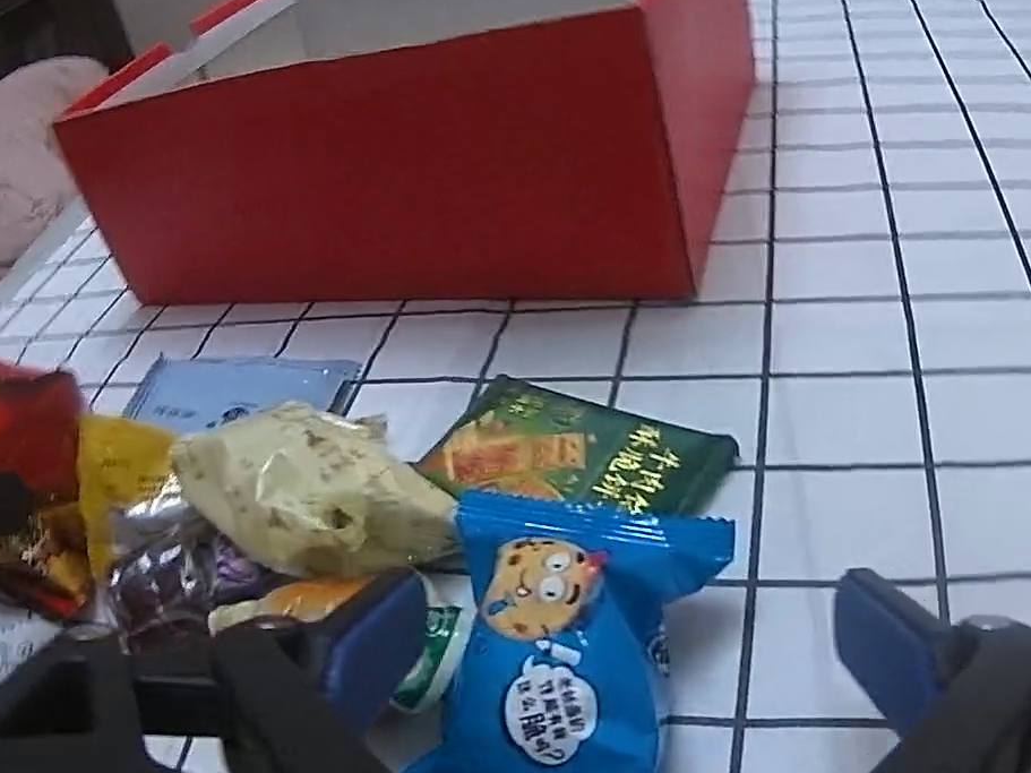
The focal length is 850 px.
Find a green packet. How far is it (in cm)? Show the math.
Position in the image: (523, 438)
Endpoints: (447, 432), (734, 462)
Span in the image = sqrt((734 - 447)^2 + (462 - 432)^2) = 289 px
True span ≈ 8.5 cm
Distance = focal length * true span / span in the image = 850 * 8.5 / 289 = 25.0 cm
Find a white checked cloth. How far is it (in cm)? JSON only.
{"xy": [1020, 346], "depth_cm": 25.1}
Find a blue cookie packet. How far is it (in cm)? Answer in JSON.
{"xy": [553, 694], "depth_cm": 15.7}
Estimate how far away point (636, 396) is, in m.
0.264
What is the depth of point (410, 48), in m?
0.239
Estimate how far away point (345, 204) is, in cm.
29.3
